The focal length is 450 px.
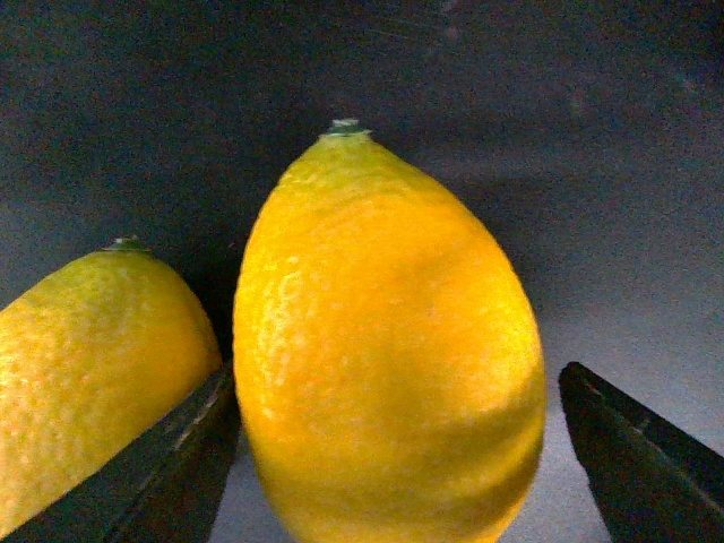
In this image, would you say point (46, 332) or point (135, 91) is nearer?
point (46, 332)

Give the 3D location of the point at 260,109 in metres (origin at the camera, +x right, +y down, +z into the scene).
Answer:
(-0.029, -0.047, 0.127)

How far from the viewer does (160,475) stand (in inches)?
2.58

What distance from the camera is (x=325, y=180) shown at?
76 millimetres

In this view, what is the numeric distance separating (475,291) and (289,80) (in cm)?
8.7

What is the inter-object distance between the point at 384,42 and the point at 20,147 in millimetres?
107

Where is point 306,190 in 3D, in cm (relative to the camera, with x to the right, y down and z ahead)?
(-0.9, -1.5, 7.6)

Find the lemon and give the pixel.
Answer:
[389, 338]

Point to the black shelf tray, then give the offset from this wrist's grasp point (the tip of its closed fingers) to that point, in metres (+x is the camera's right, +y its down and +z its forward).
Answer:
[611, 171], offset (0.065, -0.053, 0.031)

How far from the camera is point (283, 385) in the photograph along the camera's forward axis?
7.1 centimetres

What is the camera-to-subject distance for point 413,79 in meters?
0.127

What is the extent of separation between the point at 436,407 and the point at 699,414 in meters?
0.118

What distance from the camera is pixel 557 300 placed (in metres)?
0.137

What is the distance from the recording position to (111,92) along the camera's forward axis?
0.412ft

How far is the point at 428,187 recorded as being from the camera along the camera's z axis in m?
0.078

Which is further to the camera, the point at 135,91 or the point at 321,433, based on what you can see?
the point at 135,91

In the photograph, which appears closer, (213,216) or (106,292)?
(106,292)

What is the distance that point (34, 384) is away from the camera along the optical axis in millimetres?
81

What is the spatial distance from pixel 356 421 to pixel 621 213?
11.0 centimetres
